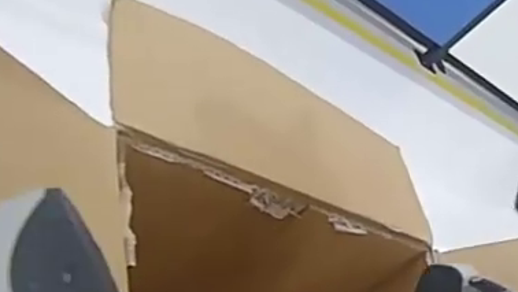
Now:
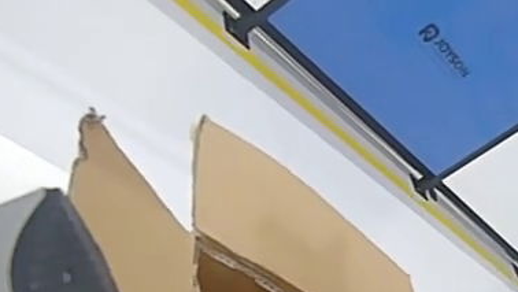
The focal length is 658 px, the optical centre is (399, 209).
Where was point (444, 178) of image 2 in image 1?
[450, 48]
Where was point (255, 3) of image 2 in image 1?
out of view
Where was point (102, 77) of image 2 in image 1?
out of view
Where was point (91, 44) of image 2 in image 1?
out of view
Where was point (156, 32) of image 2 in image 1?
out of view
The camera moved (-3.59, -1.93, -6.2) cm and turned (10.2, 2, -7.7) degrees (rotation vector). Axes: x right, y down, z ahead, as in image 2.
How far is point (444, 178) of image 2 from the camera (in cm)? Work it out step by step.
Match in image 1: (450, 48)
Lens distortion: small
Without the rotation = (450, 48) rotated by (-10.2, -2, 7.7) degrees = (439, 175)
Parallax in x = 439 - 444 = -5 px, too small to triangulate
Depth ≈ 369.3 cm
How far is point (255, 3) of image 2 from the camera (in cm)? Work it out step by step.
Match in image 1: out of view, so can't triangulate
Depth ≈ 258.3 cm
